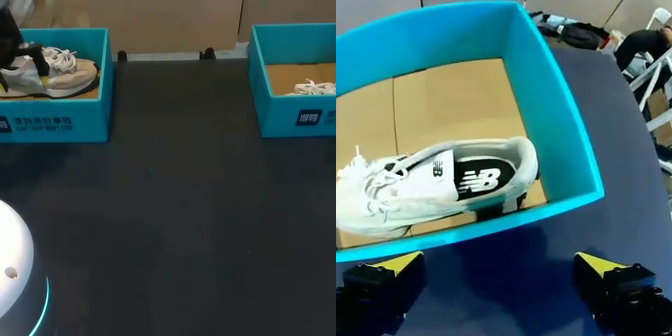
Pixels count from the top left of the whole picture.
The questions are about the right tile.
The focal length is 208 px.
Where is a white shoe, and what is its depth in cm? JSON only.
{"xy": [432, 186], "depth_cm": 19.2}
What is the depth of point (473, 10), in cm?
22.3
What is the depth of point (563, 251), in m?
0.310
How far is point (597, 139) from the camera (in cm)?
36.1
